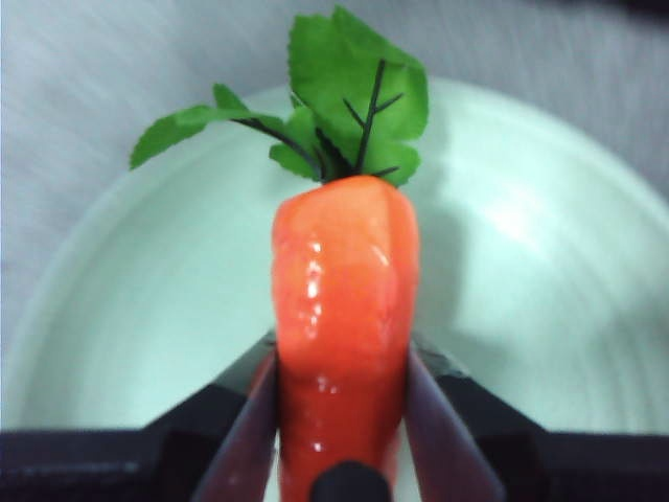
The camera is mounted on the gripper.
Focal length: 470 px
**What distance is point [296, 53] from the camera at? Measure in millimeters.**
148 mm

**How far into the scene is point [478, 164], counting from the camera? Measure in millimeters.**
161 mm

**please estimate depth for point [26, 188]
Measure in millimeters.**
206 mm

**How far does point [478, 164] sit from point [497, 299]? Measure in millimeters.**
47 mm

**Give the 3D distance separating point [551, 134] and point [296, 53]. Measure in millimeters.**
88 mm

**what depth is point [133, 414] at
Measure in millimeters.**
160 mm

